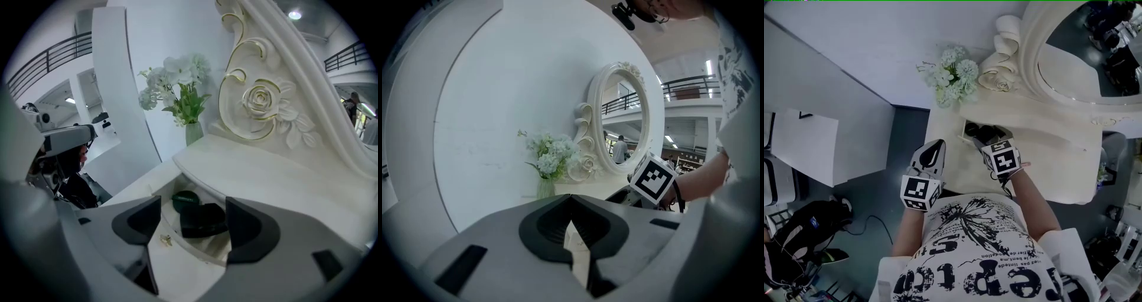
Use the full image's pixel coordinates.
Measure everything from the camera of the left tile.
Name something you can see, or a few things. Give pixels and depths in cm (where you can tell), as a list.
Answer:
- carved rose [260, 101]: 10.4 cm
- vanity [277, 177]
- drawer [189, 245]
- black case [202, 220]
- dark-green lid [184, 199]: 16.9 cm

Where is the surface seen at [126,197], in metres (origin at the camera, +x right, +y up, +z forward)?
(-0.185, -0.129, 0.212)

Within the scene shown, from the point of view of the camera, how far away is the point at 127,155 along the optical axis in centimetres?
63.8

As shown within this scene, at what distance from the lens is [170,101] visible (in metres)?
0.13

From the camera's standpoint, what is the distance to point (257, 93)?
10.2cm

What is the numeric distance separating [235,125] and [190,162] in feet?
0.40

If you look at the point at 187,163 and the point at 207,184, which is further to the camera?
the point at 187,163

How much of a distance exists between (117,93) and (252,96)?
0.75 meters

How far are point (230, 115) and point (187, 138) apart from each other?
5.12 inches

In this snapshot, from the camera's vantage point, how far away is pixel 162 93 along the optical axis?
0.374 feet

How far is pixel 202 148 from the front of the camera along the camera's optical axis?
19.3cm

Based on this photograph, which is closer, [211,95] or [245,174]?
[245,174]

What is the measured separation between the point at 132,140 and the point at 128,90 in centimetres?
37.9

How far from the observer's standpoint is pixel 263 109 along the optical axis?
0.11m

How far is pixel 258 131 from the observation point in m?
0.14

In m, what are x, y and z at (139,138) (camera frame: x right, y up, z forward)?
(-0.420, 0.122, 0.676)

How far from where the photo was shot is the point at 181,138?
1.436ft

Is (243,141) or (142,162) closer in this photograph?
(243,141)
